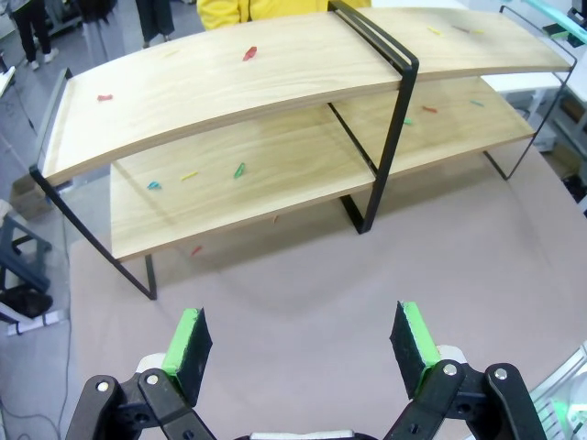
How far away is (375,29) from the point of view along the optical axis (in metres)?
0.35

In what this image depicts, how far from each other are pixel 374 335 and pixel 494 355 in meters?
0.23

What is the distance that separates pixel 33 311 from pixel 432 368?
6.046ft

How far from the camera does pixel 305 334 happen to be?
52.7 centimetres

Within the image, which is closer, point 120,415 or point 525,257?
point 120,415

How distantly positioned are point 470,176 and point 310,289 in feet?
1.50

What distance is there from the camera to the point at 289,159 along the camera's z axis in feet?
1.68

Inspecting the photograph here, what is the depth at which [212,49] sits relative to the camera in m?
0.36

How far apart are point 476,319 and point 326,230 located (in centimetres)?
33.1

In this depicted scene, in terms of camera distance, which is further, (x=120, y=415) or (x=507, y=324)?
(x=507, y=324)

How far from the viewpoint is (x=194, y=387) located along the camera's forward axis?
102mm

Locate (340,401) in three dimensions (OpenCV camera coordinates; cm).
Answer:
(7.4, 27.6, 46.8)

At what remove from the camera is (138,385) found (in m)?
0.08

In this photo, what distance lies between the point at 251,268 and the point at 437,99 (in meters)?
0.48

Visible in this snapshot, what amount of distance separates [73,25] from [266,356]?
5209mm

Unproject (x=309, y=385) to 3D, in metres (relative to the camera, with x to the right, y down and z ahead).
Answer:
(0.026, 0.253, 0.483)

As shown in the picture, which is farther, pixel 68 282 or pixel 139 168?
pixel 68 282

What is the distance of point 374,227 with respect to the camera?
62.5 centimetres

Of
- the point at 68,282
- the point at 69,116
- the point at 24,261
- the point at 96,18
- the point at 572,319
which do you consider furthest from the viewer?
the point at 96,18

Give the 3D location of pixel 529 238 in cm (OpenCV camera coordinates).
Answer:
(52.1, 3.1, 60.5)

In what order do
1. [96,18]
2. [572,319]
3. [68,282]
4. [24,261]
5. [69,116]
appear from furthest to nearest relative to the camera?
[96,18] > [68,282] > [24,261] > [572,319] > [69,116]

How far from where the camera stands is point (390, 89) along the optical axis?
334mm

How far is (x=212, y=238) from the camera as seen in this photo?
2.030 ft
